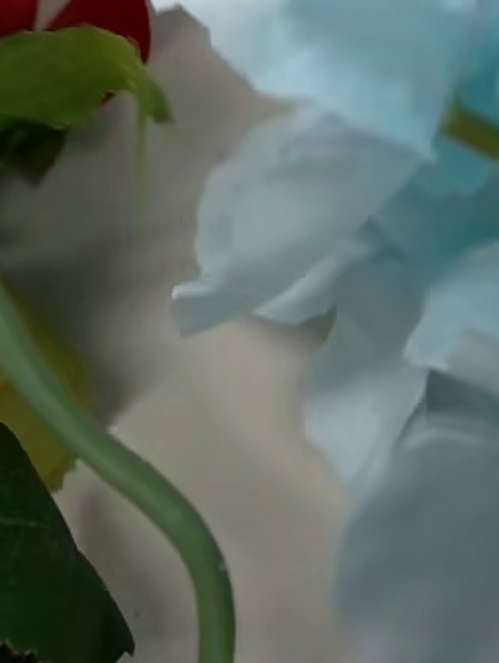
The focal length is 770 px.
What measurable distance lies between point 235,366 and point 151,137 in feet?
0.13

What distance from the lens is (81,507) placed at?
12.5 centimetres

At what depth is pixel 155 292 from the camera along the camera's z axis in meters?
0.12

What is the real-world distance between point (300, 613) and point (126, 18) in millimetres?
96

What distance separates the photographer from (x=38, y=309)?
126mm

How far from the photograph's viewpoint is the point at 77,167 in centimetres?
12.6

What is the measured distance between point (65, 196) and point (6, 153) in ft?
0.04

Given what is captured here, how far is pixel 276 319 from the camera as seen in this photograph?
0.383 feet

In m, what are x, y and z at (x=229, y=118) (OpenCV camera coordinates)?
(-0.003, -0.035, 0.123)

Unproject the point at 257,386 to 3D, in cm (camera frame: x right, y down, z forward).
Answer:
(0.1, 0.8, 12.1)

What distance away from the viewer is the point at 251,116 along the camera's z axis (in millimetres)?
122

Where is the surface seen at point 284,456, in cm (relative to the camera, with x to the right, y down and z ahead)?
(0.5, 1.9, 12.1)

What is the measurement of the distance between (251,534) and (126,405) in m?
0.03

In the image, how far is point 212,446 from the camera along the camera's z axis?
0.398 feet

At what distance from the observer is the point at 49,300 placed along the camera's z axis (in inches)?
4.95

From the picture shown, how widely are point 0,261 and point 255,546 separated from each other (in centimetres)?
6.1

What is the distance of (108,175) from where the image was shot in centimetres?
12.5

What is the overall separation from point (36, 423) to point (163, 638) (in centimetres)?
3.8
